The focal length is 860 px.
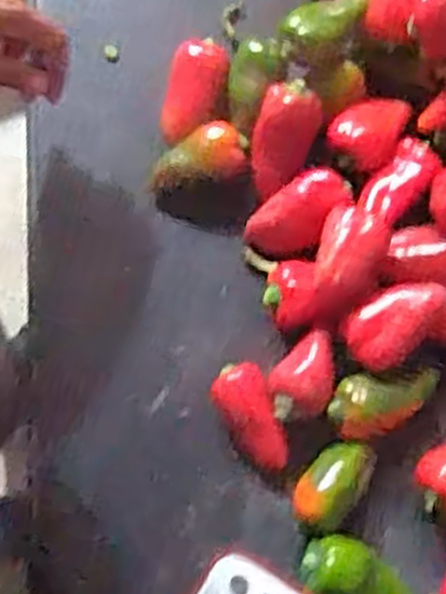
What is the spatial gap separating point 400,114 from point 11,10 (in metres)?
0.285

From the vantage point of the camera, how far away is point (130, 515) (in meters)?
0.595

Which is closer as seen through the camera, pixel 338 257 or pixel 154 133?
pixel 338 257

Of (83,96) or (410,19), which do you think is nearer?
(410,19)

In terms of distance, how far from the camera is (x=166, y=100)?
653mm

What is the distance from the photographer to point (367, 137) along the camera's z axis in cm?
62.2

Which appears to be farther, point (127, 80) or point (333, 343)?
point (127, 80)

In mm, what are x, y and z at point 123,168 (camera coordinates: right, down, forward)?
(-75, -98, 651)

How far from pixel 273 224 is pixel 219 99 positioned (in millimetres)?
110

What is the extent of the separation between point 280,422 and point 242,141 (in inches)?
8.06

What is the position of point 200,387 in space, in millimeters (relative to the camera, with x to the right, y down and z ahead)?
(-16, 64, 626)

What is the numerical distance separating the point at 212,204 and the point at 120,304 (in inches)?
3.97

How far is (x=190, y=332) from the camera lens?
2.088 feet

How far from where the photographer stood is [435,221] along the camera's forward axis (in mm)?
602

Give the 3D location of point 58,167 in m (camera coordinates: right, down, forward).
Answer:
(-0.124, -0.099, 0.656)

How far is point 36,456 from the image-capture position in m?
0.612

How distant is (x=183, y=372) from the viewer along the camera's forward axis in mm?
629

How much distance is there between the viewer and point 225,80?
0.649m

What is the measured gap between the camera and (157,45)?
0.680 meters

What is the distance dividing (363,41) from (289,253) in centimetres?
17.1

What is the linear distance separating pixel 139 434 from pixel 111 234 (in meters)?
0.150
